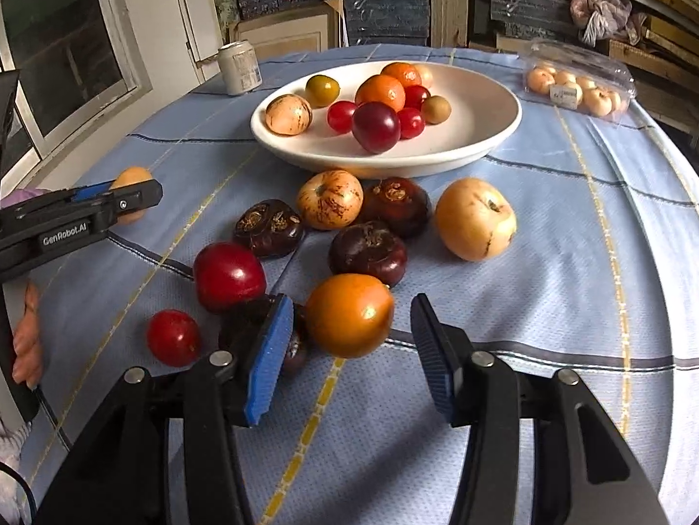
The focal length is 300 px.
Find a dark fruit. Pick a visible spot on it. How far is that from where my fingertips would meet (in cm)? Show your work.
Where the fingertips would meet: pixel (353, 309), depth ≈ 12.9 cm
Dark fruit: pixel (367, 248), depth ≈ 15.4 cm
Forward = object depth − fingertip depth = 15.4 − 12.9 = 2.5 cm
Right of the fingertips ≈ 0.7 cm
Down from the fingertips ≈ -2.6 cm
Straight-line distance = √(forward² + right² + down²) = √(2.5² + 0.7² + (-2.6)²) = 3.7 cm
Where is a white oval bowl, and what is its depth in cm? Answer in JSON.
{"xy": [486, 111], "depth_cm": 26.3}
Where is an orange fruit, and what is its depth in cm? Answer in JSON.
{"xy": [385, 89], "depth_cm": 24.9}
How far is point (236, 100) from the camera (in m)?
0.42
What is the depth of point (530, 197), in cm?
19.3
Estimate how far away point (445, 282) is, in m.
0.16
